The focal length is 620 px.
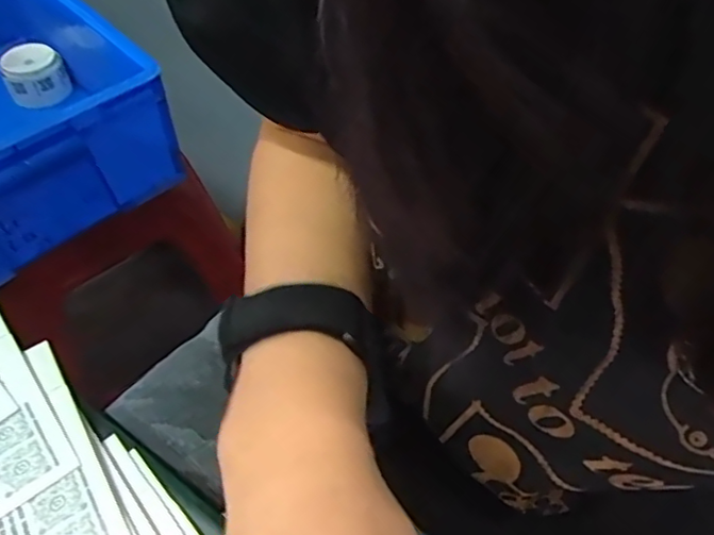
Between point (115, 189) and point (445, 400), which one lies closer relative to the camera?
point (445, 400)

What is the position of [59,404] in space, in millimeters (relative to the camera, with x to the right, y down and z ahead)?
(-117, 54, 252)

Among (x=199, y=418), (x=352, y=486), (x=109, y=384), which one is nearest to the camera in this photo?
(x=352, y=486)

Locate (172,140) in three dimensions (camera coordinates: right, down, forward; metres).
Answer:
(-0.199, -0.138, 0.689)

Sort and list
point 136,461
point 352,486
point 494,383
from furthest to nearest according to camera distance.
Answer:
1. point 136,461
2. point 494,383
3. point 352,486

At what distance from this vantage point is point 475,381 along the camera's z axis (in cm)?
23.3

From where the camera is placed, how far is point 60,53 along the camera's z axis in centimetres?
82.2

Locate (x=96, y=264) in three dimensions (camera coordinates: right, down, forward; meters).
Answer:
(-0.327, -0.004, 0.802)

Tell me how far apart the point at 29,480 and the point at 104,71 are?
0.73m

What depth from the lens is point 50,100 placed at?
81.7 cm

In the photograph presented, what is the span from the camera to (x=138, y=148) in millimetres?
661

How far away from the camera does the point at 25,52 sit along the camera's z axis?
2.644 ft

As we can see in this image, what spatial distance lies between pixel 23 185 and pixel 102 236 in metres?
0.17

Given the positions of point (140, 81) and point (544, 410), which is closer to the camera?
point (544, 410)

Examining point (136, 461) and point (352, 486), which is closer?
point (352, 486)

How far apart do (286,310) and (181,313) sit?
124.1 centimetres

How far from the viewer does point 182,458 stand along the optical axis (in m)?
0.39

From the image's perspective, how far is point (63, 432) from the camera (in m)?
0.24

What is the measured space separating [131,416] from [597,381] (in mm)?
314

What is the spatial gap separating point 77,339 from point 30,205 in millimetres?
664

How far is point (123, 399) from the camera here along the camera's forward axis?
0.43 m

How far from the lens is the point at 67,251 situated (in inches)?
29.63

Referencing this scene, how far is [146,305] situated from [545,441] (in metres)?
1.19
